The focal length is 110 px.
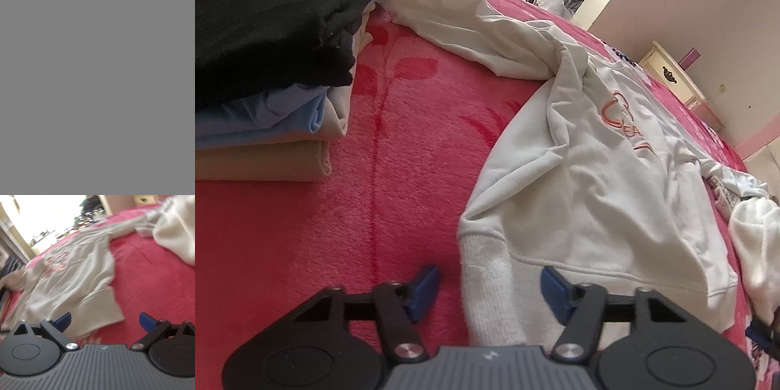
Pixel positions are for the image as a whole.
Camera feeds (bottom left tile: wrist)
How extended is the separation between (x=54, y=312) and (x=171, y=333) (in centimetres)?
19.8

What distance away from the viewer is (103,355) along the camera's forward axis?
5.3 cm

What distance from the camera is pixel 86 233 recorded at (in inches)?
19.50

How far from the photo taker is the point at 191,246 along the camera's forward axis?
157 millimetres

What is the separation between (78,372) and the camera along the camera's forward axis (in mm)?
42

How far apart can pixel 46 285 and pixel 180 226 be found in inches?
16.31

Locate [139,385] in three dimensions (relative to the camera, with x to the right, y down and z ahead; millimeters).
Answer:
(17, 39, 32)

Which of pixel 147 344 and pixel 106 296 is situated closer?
pixel 147 344

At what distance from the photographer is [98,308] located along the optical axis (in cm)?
18.7

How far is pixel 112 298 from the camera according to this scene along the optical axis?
0.187 meters

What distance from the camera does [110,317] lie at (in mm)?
177

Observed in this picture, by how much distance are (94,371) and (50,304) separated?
0.784 ft

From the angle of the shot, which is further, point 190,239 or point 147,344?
point 190,239

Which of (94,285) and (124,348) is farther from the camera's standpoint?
(94,285)

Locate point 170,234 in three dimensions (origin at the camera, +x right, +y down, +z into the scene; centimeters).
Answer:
(18.0, -14.9, 20.9)

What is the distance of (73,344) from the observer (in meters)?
0.064

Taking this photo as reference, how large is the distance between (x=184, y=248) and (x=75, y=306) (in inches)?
10.21
